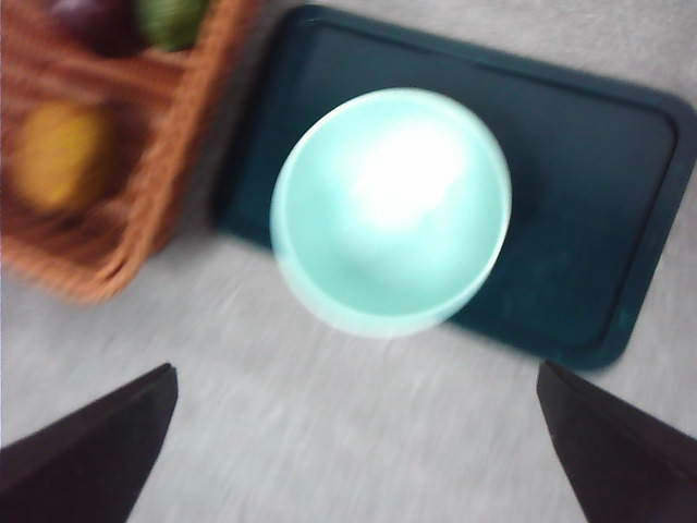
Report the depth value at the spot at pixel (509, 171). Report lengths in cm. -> 29.2 cm.
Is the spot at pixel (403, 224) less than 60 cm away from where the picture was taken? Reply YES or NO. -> YES.
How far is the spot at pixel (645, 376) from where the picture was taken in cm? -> 27.0 cm.
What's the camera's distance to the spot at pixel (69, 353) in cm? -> 34.8 cm.
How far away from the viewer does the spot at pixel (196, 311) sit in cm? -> 33.1 cm.
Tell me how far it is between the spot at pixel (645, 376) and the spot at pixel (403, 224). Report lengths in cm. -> 15.8 cm.
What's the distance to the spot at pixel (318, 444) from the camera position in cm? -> 30.5 cm.
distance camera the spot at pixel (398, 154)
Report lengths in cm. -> 28.9 cm.
